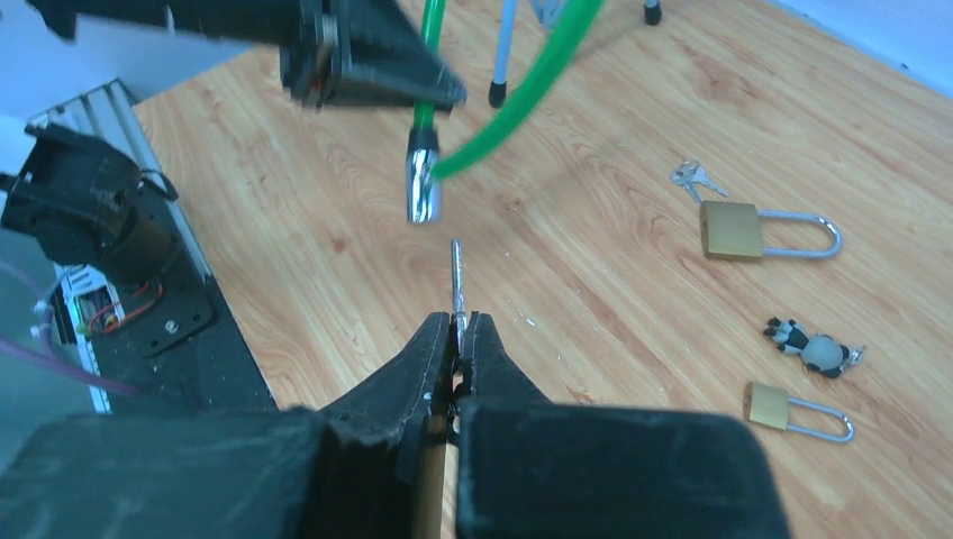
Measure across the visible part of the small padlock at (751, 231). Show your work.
True size ≈ 12.3 cm
Opposite edges: (701, 229), (840, 237)
Apparent size = √((840 − 701)² + (237 − 229)²) = 139 px
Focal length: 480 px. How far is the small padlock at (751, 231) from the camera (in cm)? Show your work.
Depth = focal length × true size / apparent size = 480 × 12.3 / 139 = 42.5 cm
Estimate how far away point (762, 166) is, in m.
0.470
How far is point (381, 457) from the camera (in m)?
0.048
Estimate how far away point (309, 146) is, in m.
0.533
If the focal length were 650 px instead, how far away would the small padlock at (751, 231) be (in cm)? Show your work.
Depth = focal length × true size / apparent size = 650 × 12.3 / 139 = 57.5 cm
